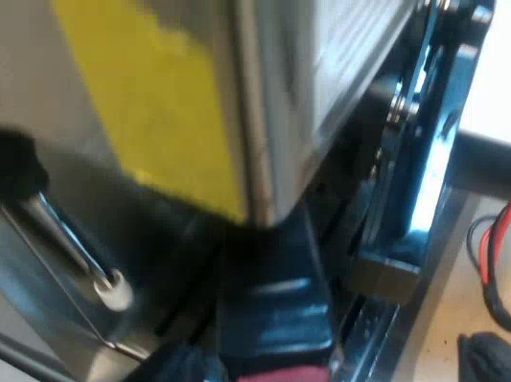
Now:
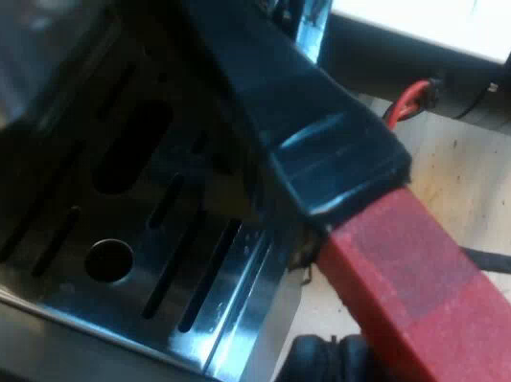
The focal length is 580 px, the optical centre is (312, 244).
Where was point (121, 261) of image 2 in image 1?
hidden
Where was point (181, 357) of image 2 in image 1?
out of view
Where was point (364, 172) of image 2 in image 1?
moved
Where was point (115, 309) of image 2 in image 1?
hidden
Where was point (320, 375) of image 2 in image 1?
on the gripper
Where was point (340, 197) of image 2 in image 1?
moved
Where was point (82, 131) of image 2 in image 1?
hidden
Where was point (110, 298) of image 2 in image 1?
hidden
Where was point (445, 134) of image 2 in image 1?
out of view
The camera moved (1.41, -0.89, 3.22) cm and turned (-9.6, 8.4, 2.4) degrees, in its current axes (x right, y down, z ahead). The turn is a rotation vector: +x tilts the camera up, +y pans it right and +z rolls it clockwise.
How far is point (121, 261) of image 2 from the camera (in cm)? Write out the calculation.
Same point in image 1: hidden, so can't triangulate
Depth ≈ 23.8 cm
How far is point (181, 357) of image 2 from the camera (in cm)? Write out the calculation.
Same point in image 1: out of view, so can't triangulate
Depth ≈ 22.3 cm
